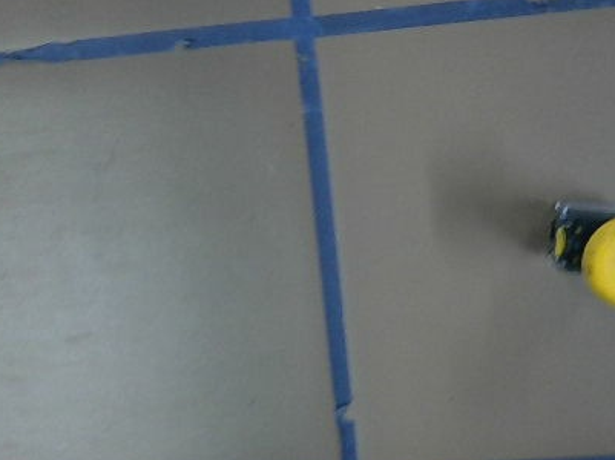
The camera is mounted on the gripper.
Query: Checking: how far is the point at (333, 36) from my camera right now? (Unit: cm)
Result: I'd estimate 34.1 cm.
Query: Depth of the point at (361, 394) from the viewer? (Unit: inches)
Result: I'd estimate 14.8 in.
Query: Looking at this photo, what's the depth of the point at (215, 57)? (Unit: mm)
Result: Roughly 350 mm from the viewpoint.
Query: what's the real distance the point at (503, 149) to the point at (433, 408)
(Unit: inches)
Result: ~5.5 in
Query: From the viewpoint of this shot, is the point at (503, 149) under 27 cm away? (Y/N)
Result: N
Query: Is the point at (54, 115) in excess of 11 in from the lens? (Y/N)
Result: Y
